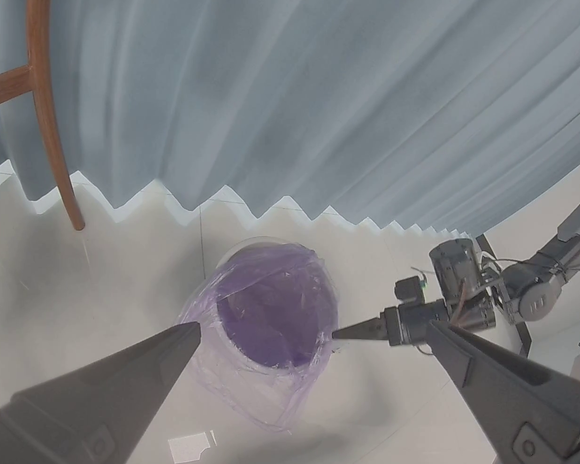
[request] Distance of pixel (325, 82) from the lens, in mm?
[reply] 407
[request] How far does pixel (337, 70) lie from the point of view of this shot, in mm?
[reply] 383
[request] How far from the camera would you say pixel (372, 374) is, in mm?
[reply] 659
